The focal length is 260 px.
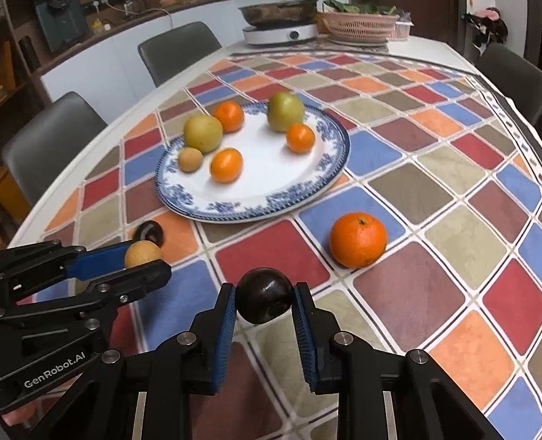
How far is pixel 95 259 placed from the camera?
13.4 centimetres

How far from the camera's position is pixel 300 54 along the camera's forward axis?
55.6cm

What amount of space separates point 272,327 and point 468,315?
144mm

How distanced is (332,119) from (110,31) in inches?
44.80

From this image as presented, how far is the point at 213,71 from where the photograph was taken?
0.554m

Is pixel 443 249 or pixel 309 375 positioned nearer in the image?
pixel 309 375

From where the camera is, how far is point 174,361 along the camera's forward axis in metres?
0.065

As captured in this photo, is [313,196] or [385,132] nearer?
[313,196]

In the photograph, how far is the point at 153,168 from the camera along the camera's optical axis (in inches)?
11.90

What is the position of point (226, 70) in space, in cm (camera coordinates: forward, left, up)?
(53.7, 10.4, 36.0)

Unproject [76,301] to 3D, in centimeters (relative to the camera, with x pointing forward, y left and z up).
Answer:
(8.8, 8.8, -3.7)

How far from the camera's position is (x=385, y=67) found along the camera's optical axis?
17.49 inches

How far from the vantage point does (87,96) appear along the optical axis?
2.470 feet

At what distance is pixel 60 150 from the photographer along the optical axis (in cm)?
60.0

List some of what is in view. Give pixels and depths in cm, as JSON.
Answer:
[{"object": "glossy dark purple plum", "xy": [264, 295], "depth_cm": 11.1}]

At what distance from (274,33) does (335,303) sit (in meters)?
0.748

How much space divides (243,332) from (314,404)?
67mm
